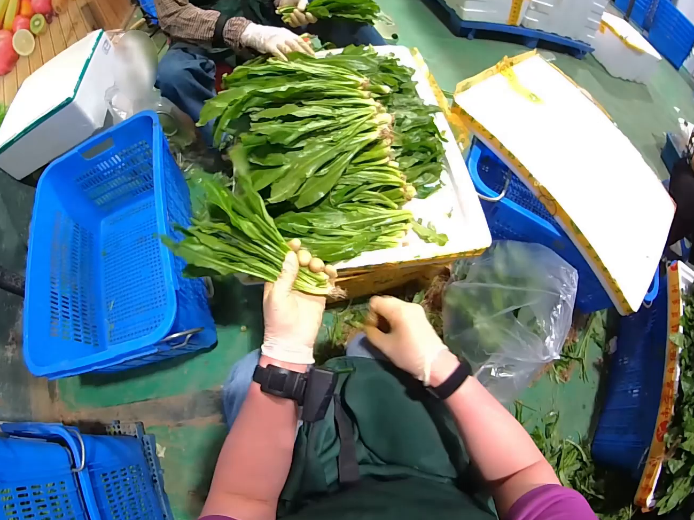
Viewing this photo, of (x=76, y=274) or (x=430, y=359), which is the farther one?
(x=76, y=274)

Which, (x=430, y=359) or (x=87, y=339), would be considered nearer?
(x=430, y=359)

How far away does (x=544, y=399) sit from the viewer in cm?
75.7

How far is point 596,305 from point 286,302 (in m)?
0.942

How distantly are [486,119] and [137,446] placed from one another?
115.6cm

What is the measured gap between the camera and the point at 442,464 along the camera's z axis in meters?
0.410

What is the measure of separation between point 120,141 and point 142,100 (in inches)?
9.46

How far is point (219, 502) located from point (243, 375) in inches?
7.58

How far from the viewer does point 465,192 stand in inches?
22.66

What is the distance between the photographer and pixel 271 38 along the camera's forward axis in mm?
598

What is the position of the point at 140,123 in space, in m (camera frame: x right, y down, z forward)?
(-0.527, -0.363, 0.678)

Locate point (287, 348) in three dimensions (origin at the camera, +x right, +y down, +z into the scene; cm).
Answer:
(-7.0, 10.7, 38.1)

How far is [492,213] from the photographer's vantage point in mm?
669

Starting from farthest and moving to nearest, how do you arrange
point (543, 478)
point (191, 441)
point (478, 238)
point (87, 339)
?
point (191, 441), point (87, 339), point (478, 238), point (543, 478)

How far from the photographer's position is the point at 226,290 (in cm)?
82.4

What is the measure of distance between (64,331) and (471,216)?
3.011ft

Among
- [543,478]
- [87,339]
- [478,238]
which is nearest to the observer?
[543,478]

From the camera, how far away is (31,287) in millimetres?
477

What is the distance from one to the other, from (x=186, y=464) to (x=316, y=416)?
2.127ft

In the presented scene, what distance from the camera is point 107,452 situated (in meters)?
0.496

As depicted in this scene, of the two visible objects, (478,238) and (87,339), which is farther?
(87,339)

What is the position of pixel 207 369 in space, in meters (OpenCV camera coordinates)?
(-0.375, 0.306, 0.810)

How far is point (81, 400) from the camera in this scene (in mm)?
740
